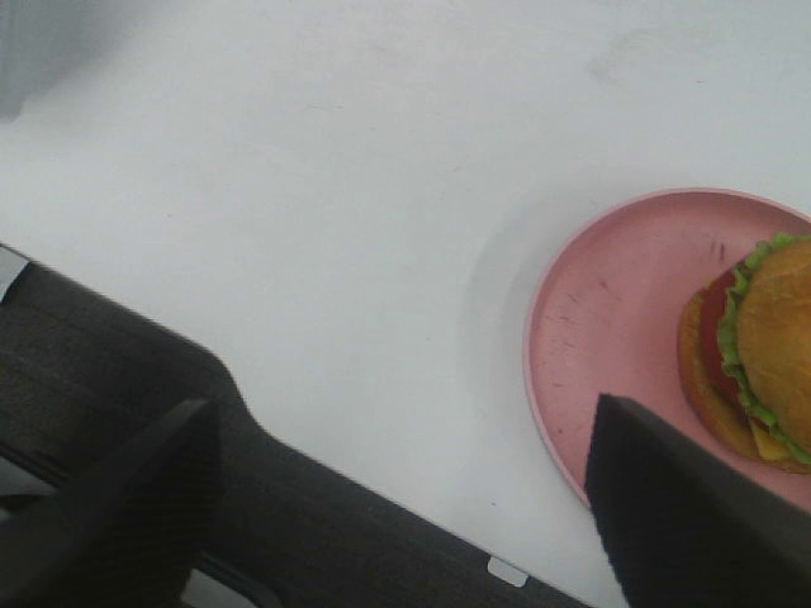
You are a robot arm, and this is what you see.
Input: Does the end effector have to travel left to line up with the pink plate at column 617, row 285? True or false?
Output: false
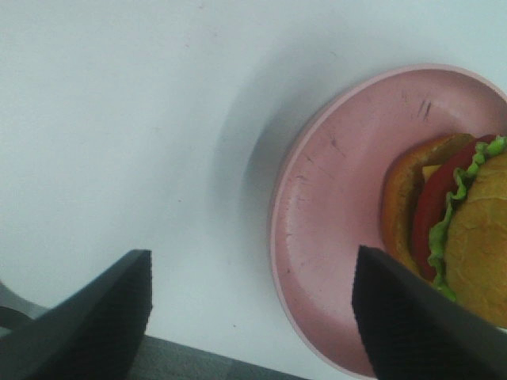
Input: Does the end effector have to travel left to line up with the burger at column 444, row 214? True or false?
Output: false
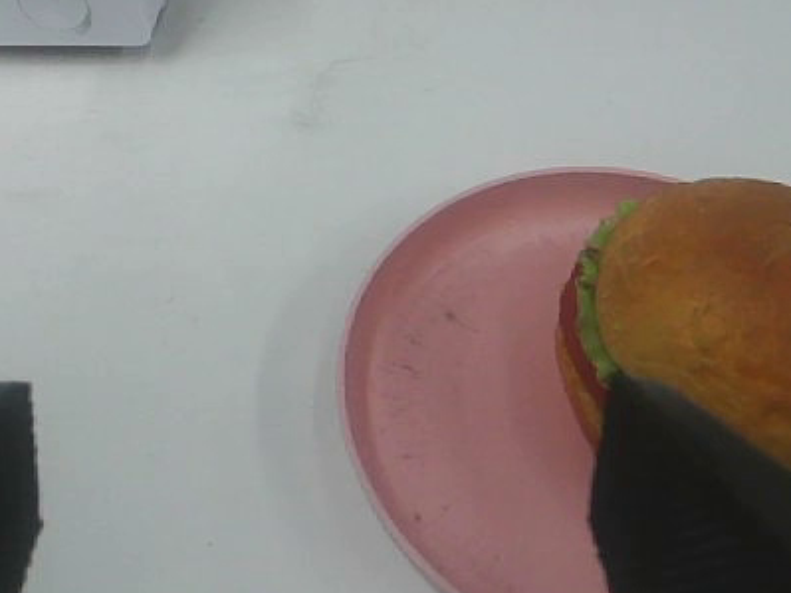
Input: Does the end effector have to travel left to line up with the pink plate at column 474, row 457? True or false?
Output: false
